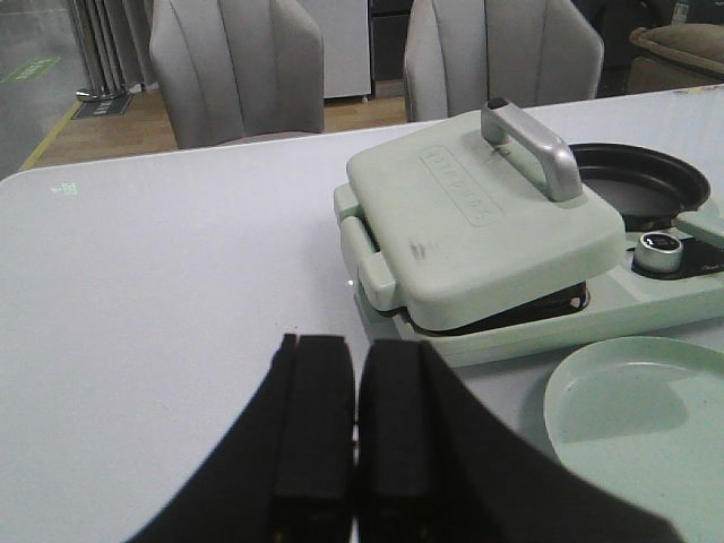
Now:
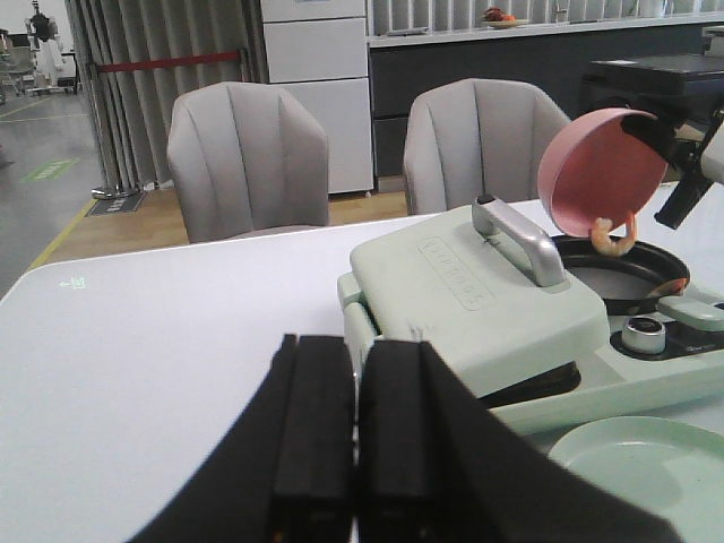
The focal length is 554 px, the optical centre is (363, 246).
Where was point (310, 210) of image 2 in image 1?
[304, 116]
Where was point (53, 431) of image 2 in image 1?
[39, 345]
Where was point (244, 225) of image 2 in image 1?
[235, 131]
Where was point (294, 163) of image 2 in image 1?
[287, 64]
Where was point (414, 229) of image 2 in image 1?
[416, 136]
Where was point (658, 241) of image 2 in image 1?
[677, 151]
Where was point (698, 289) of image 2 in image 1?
[716, 203]
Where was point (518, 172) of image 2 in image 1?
[525, 76]
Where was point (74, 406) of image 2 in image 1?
[60, 320]
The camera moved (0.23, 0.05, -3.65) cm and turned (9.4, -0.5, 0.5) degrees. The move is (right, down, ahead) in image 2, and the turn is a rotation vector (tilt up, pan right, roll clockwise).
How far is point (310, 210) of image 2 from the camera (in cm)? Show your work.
Match in image 1: (304, 116)
Lens distortion: small
Without the rotation = (304, 116) rotated by (-9.4, 0.5, -0.5) degrees = (310, 210)
Shift in x = 310 - 310 = 0 px, too small to triangulate
Depth: about 179.2 cm
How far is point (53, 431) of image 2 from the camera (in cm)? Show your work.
Match in image 1: (39, 345)
Lens distortion: small
Without the rotation = (39, 345) rotated by (-9.4, 0.5, -0.5) degrees = (32, 445)
Shift in x = 32 - 53 = -21 px
Pixels from centre = 32 - 363 = -331 px
Depth = (focal length * move right - pixels from centre * move ahead) / shift = (554 * 0.23 - (-331) * (-3.65)) / (-21) = (127.42 - 1208.15) / (-21) = -1080.73 / (-21) = 51.5 cm
